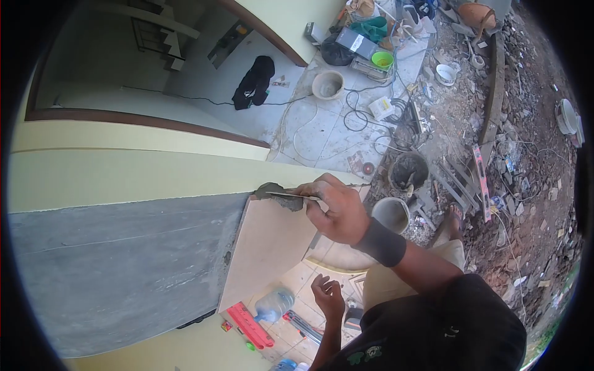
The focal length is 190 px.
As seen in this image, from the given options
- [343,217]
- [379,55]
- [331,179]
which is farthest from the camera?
[379,55]

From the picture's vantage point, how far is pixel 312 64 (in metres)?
1.49

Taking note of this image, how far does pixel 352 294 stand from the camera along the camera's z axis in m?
1.42

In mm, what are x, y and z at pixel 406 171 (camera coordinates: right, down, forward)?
(731, -130, 1145)

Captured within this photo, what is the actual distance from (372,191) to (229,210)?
127.5cm

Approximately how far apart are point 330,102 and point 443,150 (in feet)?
3.21

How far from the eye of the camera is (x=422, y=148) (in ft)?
3.79

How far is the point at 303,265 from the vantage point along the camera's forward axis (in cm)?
160.9

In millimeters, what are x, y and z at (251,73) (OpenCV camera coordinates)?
(-540, -1317, 1793)

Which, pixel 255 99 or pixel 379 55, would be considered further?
pixel 255 99

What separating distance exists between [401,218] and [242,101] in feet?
6.10

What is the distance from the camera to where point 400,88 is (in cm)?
116.0

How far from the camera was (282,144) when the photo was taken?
166.9 cm

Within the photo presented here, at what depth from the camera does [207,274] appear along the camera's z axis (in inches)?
11.27

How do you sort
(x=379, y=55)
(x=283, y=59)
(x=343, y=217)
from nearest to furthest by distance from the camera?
(x=343, y=217) < (x=379, y=55) < (x=283, y=59)

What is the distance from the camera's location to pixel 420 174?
1.06 meters

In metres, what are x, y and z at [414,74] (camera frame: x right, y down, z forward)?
(0.906, -0.919, 1.085)

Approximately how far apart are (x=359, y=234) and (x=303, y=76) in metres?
1.69

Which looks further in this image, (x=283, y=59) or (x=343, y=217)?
(x=283, y=59)

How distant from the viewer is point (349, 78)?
1.31 meters

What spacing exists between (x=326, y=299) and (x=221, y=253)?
313 mm

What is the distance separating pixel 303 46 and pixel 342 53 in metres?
0.42

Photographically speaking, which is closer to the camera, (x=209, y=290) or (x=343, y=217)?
(x=343, y=217)
